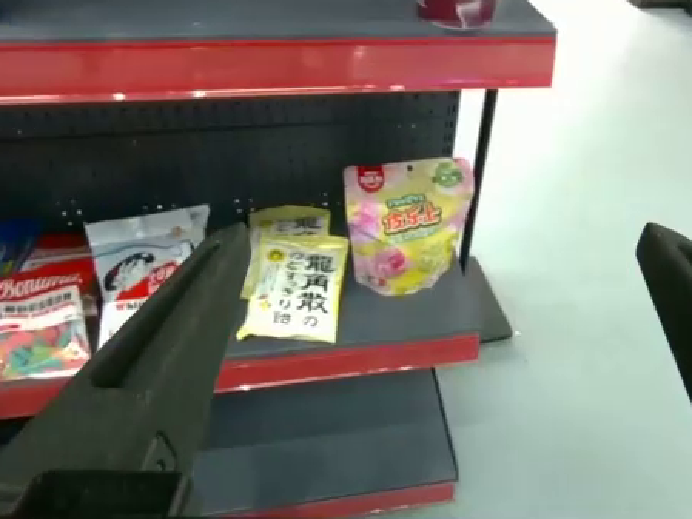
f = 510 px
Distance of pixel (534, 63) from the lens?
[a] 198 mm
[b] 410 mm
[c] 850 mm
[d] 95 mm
[b] 410 mm

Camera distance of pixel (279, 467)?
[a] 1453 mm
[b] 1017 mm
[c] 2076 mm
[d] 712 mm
[b] 1017 mm

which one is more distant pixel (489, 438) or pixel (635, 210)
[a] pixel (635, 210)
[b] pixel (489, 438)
[a] pixel (635, 210)

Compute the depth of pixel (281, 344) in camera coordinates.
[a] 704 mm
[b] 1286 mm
[a] 704 mm

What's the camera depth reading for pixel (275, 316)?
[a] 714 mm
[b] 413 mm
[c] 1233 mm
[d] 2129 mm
[a] 714 mm

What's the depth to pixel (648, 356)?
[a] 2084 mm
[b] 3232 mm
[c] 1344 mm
[c] 1344 mm

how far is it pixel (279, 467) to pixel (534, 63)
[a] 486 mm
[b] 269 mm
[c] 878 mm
[c] 878 mm

